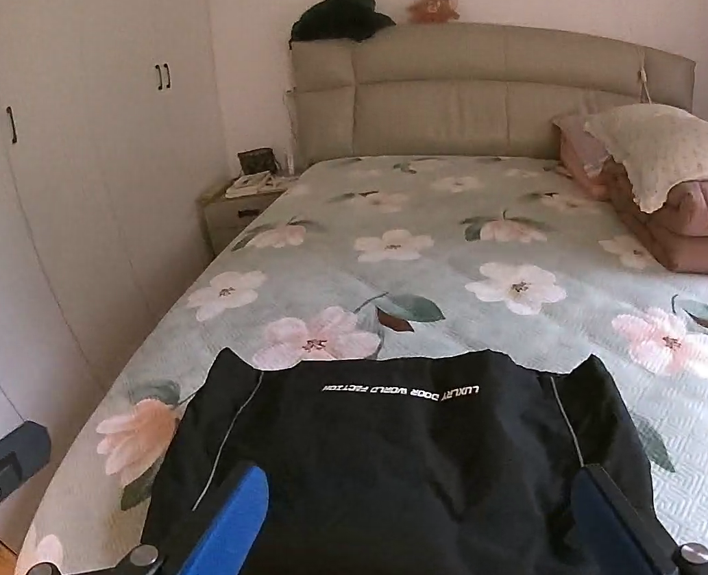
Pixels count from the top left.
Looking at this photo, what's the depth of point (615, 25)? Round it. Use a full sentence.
The distance between the lens and point (615, 25) is 1.5 meters.
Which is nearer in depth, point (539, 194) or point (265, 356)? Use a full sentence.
Between point (539, 194) and point (265, 356), the one closer to the camera is point (265, 356).
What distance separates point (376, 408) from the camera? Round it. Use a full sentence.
In this image, the depth of point (376, 408) is roughly 0.4 meters.
